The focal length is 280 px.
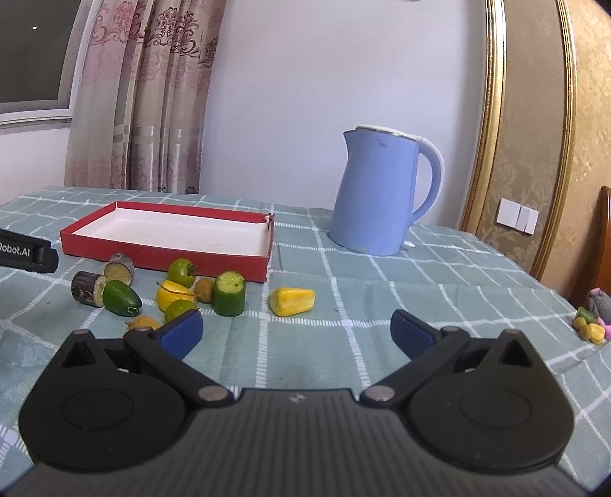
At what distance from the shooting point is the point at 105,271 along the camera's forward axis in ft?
0.894

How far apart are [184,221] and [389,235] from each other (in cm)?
38.1

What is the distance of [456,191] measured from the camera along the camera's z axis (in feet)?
3.194

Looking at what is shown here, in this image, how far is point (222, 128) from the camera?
1.315 meters

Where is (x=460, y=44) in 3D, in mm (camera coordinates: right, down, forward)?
(663, -793, 792)

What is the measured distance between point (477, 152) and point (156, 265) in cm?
101.1

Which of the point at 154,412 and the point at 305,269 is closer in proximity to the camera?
the point at 154,412

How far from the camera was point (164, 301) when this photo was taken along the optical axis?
0.260m

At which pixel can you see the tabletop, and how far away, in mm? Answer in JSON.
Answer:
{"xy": [382, 291], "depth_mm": 383}

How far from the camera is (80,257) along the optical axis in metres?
0.323

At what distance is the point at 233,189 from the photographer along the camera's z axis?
1396 mm

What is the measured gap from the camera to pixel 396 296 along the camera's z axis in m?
0.374

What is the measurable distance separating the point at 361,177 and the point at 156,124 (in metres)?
0.845

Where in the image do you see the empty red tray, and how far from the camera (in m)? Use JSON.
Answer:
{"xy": [164, 260], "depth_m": 0.329}

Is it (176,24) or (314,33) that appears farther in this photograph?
(314,33)

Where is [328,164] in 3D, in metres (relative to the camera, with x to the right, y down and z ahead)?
(0.146, -0.347, 1.238)

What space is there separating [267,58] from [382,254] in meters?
1.148

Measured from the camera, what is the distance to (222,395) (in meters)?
0.056
